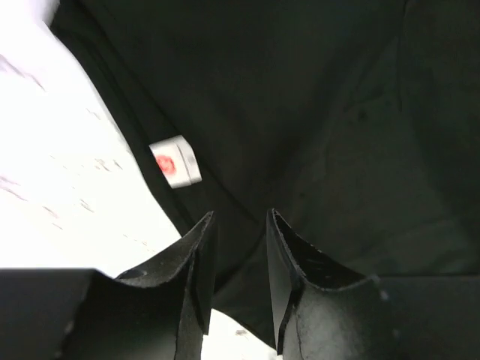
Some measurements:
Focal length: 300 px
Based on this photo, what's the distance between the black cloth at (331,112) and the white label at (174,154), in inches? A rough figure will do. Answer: ~4 in
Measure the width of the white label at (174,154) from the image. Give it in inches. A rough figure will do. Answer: ~1 in
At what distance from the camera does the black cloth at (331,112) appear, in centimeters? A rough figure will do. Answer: ~20 cm
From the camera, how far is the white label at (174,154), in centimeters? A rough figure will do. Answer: ~20 cm
